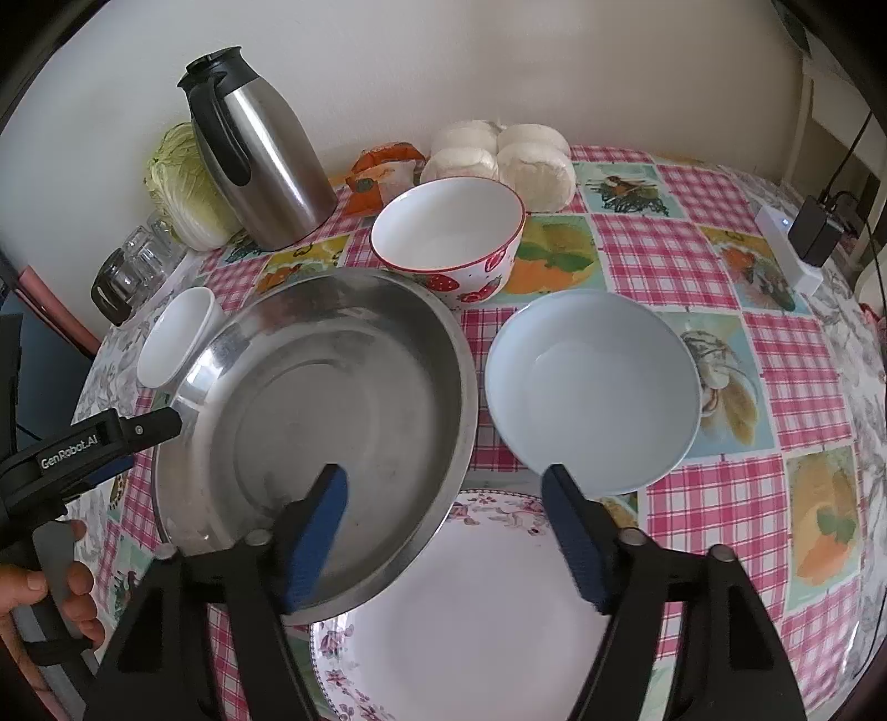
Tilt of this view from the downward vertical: 33°
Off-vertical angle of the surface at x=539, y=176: 1°
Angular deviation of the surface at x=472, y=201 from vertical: 64°
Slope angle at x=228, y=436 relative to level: 8°
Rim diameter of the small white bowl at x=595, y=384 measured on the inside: 4.1 in
